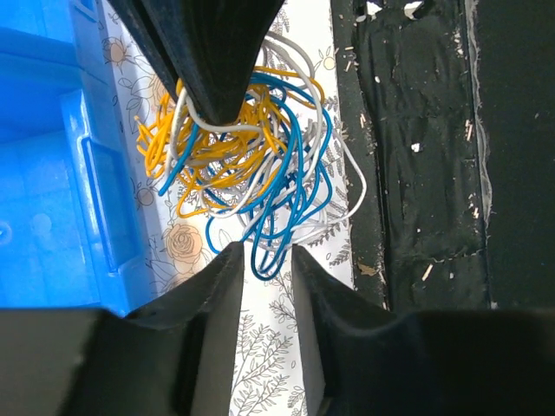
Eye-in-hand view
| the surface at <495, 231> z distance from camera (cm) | 22 |
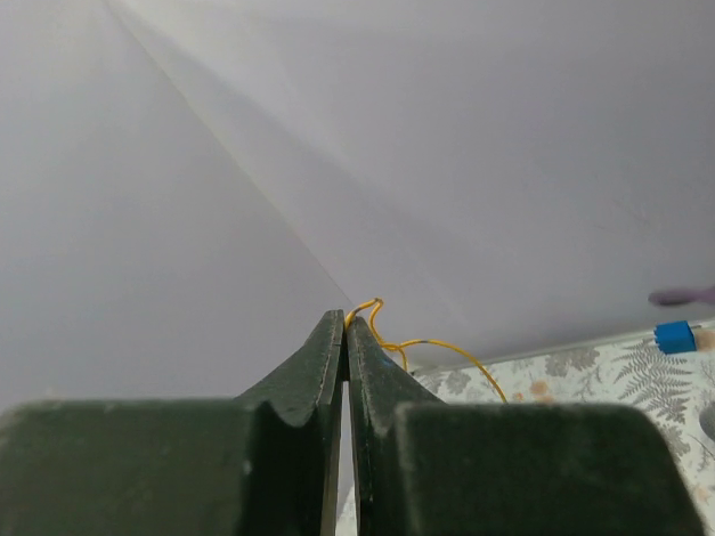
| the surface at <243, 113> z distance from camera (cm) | 78 |
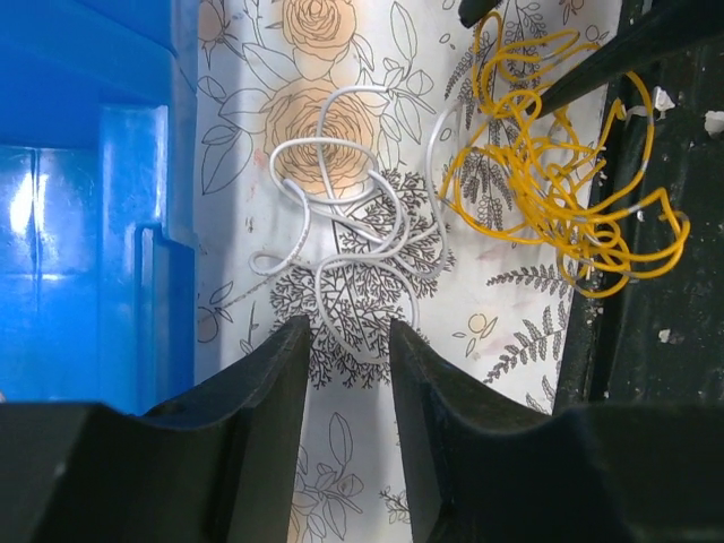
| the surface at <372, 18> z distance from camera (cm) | 16 |
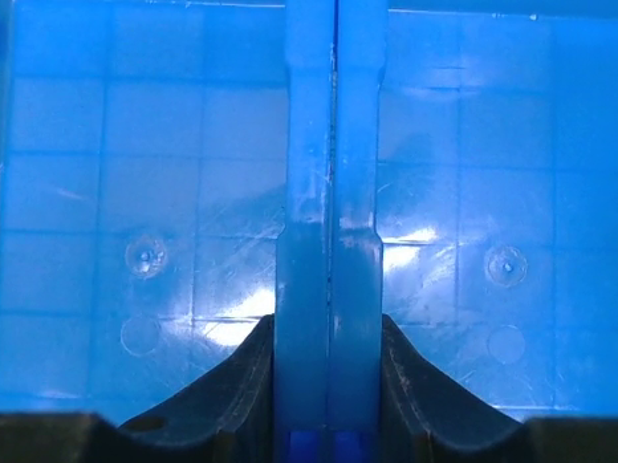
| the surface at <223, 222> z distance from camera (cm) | 22 |
